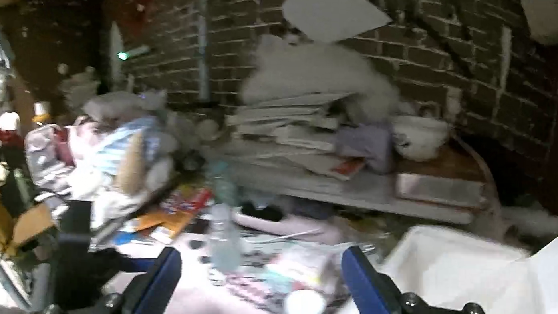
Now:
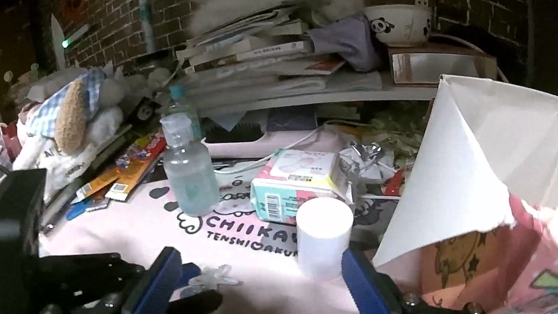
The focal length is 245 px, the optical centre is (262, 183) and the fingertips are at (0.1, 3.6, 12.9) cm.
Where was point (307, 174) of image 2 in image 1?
[304, 270]
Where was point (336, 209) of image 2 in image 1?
[313, 301]
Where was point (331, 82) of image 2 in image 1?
[346, 187]
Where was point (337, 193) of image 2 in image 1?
[319, 288]
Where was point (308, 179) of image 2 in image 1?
[303, 274]
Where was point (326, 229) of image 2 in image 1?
[302, 313]
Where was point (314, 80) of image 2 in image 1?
[334, 182]
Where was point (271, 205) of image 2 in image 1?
[276, 282]
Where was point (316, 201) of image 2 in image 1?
[303, 292]
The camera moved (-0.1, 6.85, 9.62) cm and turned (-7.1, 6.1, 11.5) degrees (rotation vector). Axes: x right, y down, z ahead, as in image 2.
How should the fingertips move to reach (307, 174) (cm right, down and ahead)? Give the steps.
In image 1: (304, 270)
Lens distortion: too large to triangulate
Depth by eye: about 20.2 cm
Right of the camera = (x - centre x) * depth / focal length = (307 - 262) * 20.2 / 245 = 3.7 cm
Down from the camera = (y - centre y) * depth / focal length = (174 - 183) * 20.2 / 245 = -0.7 cm
From the fingertips = (right, down, depth) - fingertips = (3.7, -0.7, 20.2) - (0.1, 3.6, 12.9) = (3.6, -4.3, 7.3) cm
If I closed now, would that point be between the fingertips? no
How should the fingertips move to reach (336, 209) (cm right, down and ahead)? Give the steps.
In image 1: (313, 301)
Lens distortion: too large to triangulate
Depth by eye: about 16.6 cm
Right of the camera: about 5.2 cm
Down from the camera: about 1.8 cm
From the fingertips = (right, down, depth) - fingertips = (5.2, 1.8, 16.6) - (0.1, 3.6, 12.9) = (5.1, -1.8, 3.7) cm
If I closed now, would that point be between the fingertips? no
